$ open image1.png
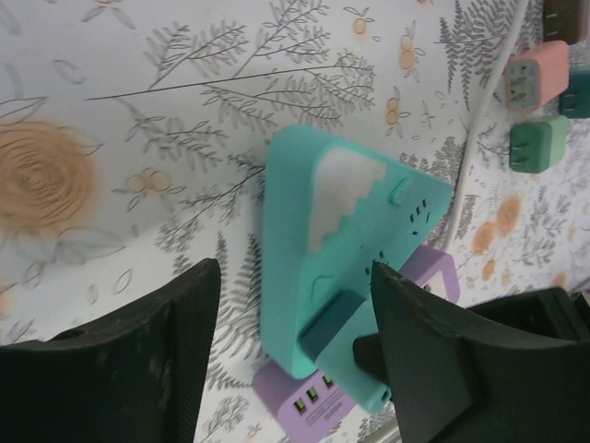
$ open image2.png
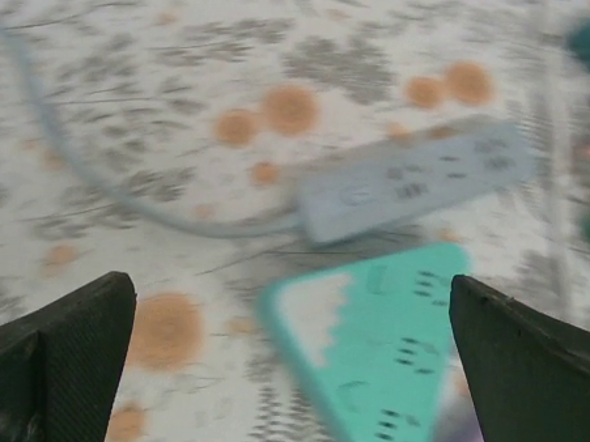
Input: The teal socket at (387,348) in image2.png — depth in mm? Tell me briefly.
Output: It's roughly 290 mm from the lens.
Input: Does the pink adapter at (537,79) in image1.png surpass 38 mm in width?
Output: yes
